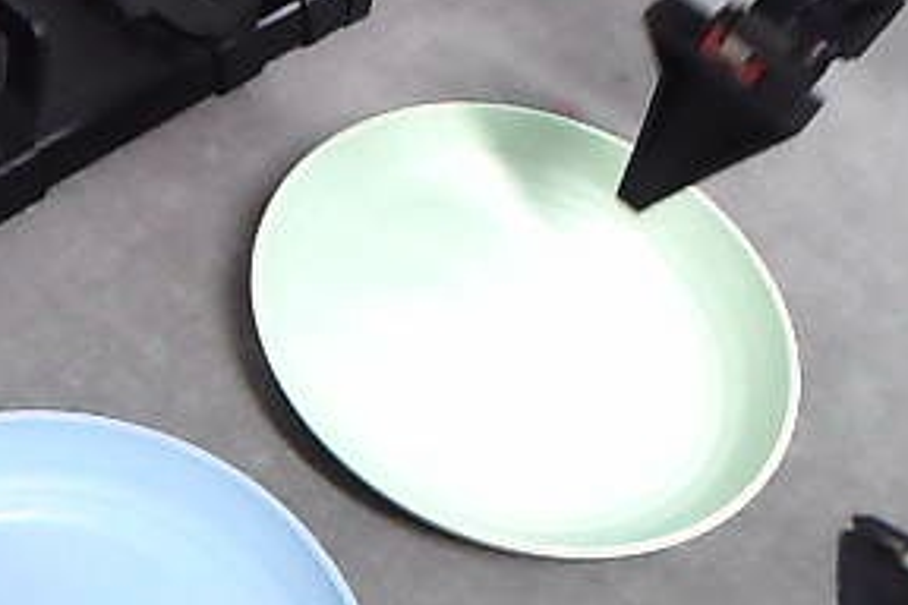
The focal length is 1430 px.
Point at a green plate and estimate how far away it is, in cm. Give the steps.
Pixel: (559, 370)
Edges: (292, 175), (756, 489)
Size in pixels = sqrt((756 - 292)^2 + (489 - 175)^2) = 560 px
Actual size: about 20.2 cm
Depth = focal length * actual size / size in pixels = 1430 * 20.2 / 560 = 51.6 cm
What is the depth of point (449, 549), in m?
0.466
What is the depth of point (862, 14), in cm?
46.2
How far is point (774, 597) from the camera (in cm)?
47.9
